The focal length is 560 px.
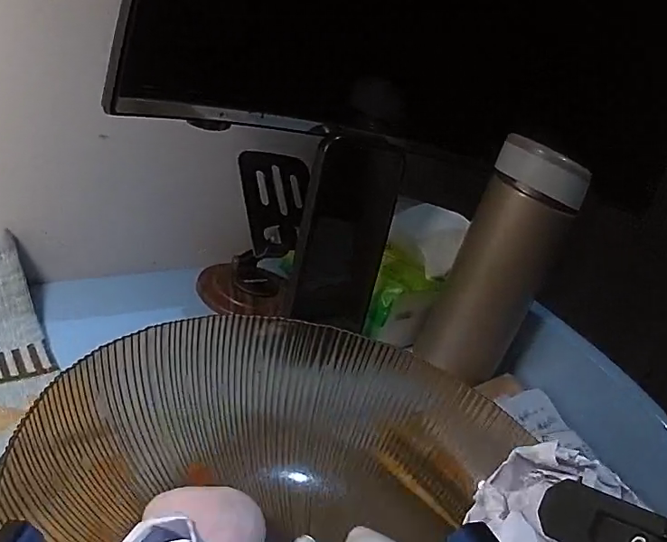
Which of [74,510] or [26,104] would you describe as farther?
[26,104]

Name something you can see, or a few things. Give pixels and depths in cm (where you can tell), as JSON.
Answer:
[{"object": "ribbed amber glass bowl", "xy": [302, 387]}, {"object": "pink soft toy", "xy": [211, 514], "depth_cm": 21.4}]

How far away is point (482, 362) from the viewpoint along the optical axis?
1.404 feet

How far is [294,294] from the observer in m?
0.374

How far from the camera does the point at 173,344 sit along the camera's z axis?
0.846 feet

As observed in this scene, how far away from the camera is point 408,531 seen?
280 mm

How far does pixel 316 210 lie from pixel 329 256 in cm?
3.8

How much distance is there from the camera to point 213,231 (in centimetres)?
46.9

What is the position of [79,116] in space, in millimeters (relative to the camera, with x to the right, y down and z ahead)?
(-168, -112, 344)

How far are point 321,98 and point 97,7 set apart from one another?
0.521 ft

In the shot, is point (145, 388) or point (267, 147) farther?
point (267, 147)

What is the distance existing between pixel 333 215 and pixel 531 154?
148mm

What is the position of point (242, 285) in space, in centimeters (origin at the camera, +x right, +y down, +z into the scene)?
(-7.5, 1.2, 45.4)

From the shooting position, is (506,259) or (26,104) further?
(506,259)

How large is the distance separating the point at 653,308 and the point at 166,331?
53.6cm

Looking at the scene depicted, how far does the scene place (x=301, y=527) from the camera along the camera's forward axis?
26.2cm

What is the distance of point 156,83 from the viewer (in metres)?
0.260

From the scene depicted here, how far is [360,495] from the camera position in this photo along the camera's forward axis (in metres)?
0.294
